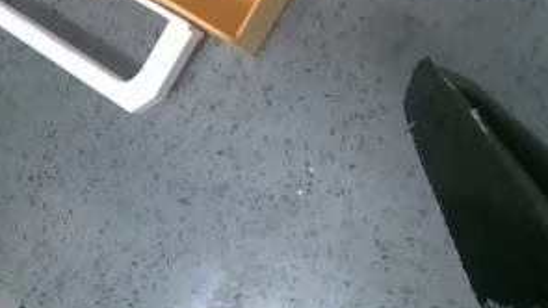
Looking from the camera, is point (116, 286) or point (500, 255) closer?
point (500, 255)

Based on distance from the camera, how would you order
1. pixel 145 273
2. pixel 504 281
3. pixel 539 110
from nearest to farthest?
pixel 504 281 < pixel 539 110 < pixel 145 273

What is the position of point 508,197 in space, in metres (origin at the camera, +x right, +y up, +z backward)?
(0.034, -0.006, -0.101)

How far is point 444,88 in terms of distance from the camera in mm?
119

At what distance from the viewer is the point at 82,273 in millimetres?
347

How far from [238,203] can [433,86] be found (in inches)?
8.80

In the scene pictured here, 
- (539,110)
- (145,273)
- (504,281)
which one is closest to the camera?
(504,281)

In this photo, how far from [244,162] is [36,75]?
0.460 feet

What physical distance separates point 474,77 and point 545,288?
247mm

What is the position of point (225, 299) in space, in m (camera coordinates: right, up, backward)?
(-0.028, -0.079, -0.337)

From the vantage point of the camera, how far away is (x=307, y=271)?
333 mm

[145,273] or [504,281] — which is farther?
[145,273]

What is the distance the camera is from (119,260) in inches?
13.56

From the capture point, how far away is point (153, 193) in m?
0.343

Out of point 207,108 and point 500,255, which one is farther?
point 207,108

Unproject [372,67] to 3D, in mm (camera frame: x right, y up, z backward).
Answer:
(49, 46, -331)

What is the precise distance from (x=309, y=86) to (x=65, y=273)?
0.178m

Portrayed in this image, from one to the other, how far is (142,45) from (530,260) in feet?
0.933

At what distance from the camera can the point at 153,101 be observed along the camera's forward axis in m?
0.315

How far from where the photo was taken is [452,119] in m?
0.116

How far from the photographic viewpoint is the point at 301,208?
33.4cm

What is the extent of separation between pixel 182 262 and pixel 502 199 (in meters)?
0.259

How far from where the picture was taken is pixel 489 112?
0.112 meters
